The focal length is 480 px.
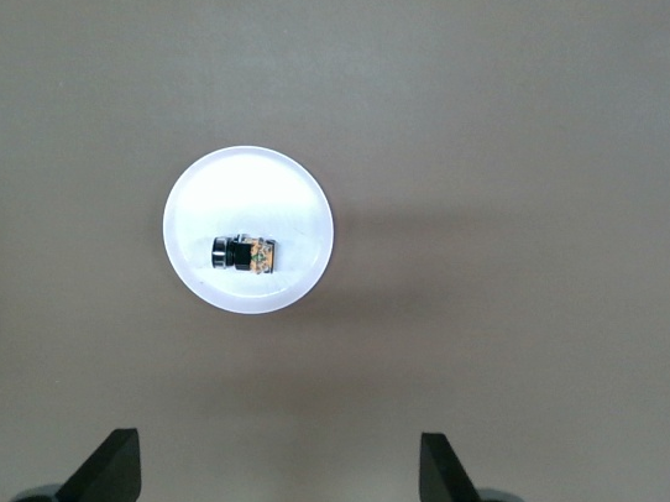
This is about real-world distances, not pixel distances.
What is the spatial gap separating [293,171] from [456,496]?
1.435ft

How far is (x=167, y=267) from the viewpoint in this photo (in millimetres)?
542

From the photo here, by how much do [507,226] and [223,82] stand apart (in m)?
0.347

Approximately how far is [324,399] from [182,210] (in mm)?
281

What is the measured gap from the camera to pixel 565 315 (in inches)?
22.29

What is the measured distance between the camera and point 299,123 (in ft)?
1.687

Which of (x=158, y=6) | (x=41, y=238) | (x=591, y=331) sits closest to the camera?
(x=158, y=6)

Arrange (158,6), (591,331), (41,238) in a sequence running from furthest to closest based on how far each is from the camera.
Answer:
(591,331)
(41,238)
(158,6)

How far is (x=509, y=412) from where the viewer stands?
1.931ft

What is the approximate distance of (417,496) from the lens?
60.5cm

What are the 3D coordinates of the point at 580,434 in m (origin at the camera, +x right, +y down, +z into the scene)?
(0.306, 0.229, 0.596)

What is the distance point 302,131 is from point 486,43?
0.686ft

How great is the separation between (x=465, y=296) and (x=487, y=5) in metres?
0.307

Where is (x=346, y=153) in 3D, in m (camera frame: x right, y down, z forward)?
(0.012, -0.105, 0.523)

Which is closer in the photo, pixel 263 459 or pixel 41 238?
pixel 41 238

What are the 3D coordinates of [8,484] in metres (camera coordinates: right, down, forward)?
(-0.425, 0.303, 0.588)

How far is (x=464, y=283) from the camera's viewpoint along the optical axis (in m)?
0.556

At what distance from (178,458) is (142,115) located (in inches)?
16.43

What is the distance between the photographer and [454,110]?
0.516m

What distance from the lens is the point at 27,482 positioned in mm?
589

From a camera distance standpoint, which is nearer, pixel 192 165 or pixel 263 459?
pixel 192 165

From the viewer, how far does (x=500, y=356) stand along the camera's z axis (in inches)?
22.61

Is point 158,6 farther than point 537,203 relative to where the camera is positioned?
No
